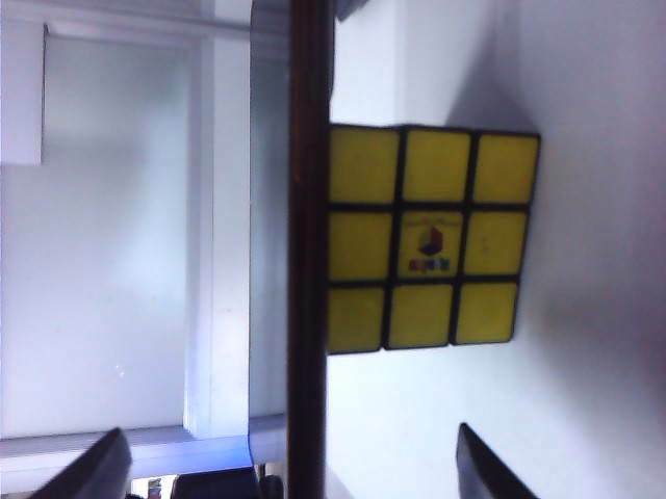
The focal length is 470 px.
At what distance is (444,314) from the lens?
0.129m

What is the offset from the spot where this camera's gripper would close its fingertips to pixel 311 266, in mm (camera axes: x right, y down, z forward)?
(3, -33, 4)

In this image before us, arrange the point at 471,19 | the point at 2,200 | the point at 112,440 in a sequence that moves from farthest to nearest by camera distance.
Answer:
the point at 2,200 → the point at 471,19 → the point at 112,440

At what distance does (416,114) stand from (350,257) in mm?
109

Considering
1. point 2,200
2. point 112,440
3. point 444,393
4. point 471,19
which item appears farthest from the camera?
point 2,200

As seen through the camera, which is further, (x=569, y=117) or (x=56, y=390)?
(x=56, y=390)

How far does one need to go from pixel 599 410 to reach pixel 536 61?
0.299 feet

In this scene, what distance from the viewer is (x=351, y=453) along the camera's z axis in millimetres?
292

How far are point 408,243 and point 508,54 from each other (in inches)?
2.69

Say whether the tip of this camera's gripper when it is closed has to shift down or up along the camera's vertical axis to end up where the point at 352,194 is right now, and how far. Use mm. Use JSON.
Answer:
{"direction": "up", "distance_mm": 50}

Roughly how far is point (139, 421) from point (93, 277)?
20.9 centimetres

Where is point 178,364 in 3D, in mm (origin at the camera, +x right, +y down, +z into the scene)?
(-228, 165, 674)

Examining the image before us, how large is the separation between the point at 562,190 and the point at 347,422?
0.226 m

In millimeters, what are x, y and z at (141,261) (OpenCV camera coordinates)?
(-276, 19, 662)

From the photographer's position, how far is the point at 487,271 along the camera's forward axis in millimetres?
131

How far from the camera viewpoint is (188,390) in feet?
2.179

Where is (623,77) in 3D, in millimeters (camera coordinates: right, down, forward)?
(62, -37, 103)

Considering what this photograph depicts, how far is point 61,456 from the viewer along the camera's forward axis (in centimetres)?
60.9

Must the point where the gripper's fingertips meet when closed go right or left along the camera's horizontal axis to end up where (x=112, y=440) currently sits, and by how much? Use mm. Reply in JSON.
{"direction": "left", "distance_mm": 33}

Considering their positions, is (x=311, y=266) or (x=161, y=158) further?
(x=161, y=158)

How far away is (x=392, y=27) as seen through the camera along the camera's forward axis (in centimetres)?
22.7

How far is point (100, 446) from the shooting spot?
0.279 ft

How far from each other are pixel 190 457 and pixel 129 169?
0.406m

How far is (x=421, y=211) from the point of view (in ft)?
0.397

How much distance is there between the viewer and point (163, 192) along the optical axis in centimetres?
67.2

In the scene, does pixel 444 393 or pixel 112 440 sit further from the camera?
pixel 444 393

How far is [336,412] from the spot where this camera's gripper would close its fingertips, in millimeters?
239
